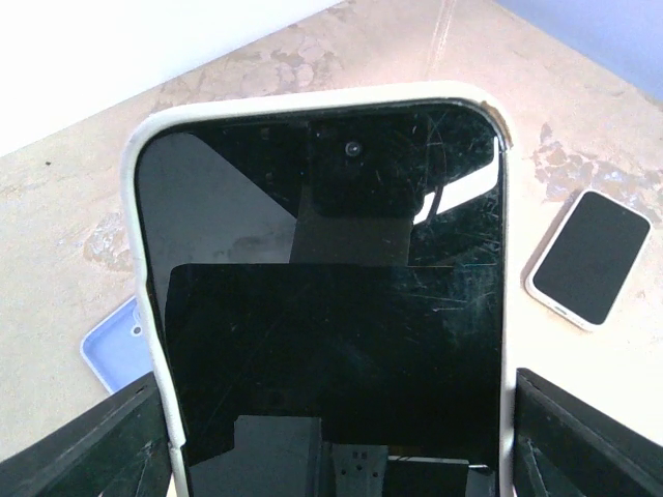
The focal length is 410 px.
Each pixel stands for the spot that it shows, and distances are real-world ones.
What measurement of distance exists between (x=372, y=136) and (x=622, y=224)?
1.441 ft

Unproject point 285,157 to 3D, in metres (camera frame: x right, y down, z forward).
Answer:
(-0.009, -0.017, 0.073)

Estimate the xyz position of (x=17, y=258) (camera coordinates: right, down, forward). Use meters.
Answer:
(-0.303, 0.008, 0.384)

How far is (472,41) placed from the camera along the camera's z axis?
0.560 metres

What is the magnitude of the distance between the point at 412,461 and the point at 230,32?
0.562 m

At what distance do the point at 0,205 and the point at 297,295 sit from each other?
0.475m

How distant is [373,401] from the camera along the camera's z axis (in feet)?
0.274

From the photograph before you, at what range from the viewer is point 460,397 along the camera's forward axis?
0.268 ft

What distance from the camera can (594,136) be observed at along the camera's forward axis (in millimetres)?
479

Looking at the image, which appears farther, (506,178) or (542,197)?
(542,197)

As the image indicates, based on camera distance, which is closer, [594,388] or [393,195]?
[393,195]

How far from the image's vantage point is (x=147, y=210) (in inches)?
2.95

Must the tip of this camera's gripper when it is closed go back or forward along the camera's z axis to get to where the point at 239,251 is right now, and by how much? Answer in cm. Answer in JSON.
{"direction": "back", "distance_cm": 1.8}

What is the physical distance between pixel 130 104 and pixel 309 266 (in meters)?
0.507

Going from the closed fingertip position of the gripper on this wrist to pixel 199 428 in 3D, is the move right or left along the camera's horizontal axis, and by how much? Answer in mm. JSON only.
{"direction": "left", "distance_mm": 30}

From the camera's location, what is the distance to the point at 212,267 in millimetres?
78

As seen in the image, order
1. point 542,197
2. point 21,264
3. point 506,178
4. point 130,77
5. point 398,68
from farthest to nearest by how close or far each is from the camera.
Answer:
1. point 398,68
2. point 130,77
3. point 542,197
4. point 21,264
5. point 506,178

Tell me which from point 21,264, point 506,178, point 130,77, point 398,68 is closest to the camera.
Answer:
point 506,178

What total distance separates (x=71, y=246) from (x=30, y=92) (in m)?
0.174

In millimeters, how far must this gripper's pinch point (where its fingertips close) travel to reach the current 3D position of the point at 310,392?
14

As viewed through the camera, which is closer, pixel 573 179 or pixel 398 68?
pixel 573 179

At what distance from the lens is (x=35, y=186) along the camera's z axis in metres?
0.424

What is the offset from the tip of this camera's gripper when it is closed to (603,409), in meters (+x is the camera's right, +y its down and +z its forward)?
(0.222, 0.098, 0.235)

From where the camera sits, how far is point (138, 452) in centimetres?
7.8

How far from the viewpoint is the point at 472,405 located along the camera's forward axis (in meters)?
0.082

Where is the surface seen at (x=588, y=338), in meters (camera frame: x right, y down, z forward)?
(0.230, 0.079, 0.360)

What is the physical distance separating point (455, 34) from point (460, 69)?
7.6cm
